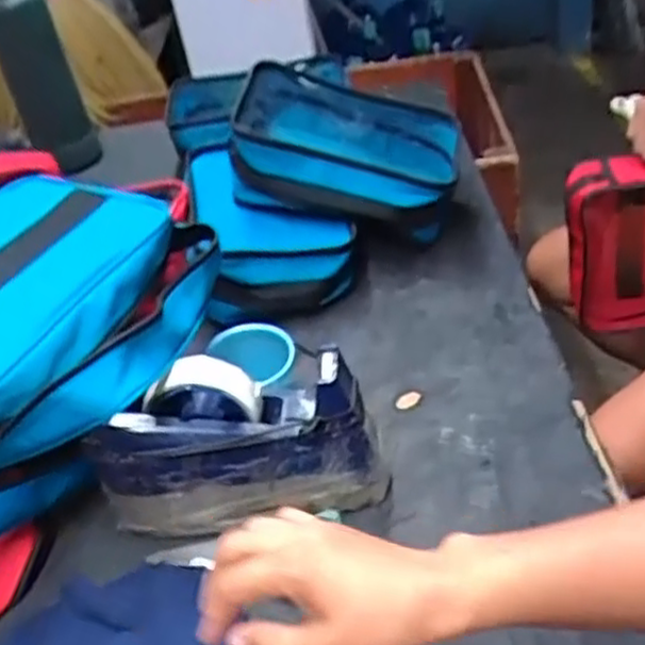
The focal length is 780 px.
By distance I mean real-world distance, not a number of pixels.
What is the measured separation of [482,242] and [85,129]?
677 millimetres

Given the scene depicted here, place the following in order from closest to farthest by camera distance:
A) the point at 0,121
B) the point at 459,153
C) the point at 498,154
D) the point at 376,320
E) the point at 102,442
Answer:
the point at 102,442, the point at 376,320, the point at 459,153, the point at 498,154, the point at 0,121

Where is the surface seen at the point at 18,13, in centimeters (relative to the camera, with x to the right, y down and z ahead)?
(-40.6, -41.4, 110.4)

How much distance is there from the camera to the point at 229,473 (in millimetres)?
558

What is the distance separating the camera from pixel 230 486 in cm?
56.3

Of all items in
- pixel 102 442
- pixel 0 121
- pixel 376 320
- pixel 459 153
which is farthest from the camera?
pixel 0 121

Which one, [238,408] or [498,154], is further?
[498,154]

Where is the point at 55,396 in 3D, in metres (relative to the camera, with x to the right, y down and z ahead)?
(-0.168, 0.047, 0.505)

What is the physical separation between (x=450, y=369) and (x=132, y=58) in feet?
4.921

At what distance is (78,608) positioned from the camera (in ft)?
1.796

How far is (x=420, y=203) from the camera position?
0.805m

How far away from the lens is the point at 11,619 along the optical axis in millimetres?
552

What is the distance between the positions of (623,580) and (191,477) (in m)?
0.310

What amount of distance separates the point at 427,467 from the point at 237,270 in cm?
28.3

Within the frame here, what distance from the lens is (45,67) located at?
1151 mm

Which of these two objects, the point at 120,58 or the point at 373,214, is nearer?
the point at 373,214

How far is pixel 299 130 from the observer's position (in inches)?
35.12

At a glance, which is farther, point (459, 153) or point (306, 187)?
point (459, 153)

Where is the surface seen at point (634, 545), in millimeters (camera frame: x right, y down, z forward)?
(151, 108, 362)

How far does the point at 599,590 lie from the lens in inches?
14.15

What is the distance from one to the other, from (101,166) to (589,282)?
749 mm

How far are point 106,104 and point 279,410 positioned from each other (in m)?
1.489

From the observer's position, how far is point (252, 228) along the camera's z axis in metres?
0.881
